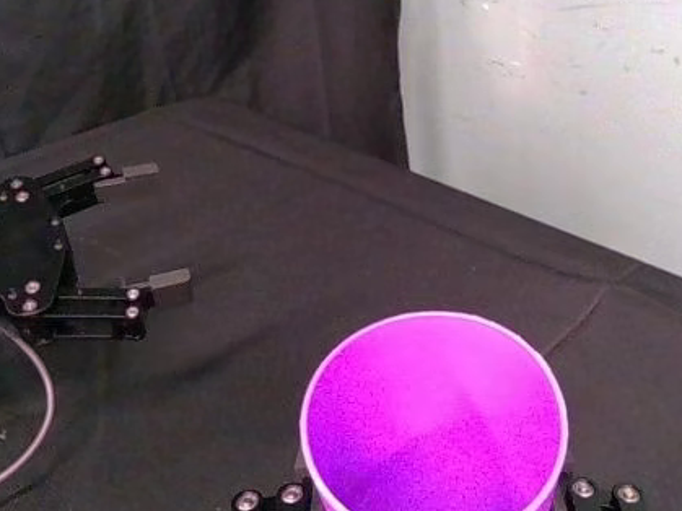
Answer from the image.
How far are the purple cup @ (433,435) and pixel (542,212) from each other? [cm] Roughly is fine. 69 centimeters
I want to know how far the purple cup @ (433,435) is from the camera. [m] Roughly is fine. 0.18 meters
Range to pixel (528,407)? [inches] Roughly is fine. 6 inches
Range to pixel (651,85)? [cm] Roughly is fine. 62 centimeters
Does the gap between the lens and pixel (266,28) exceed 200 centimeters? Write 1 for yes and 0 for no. 0
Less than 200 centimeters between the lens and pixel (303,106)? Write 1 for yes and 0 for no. 1
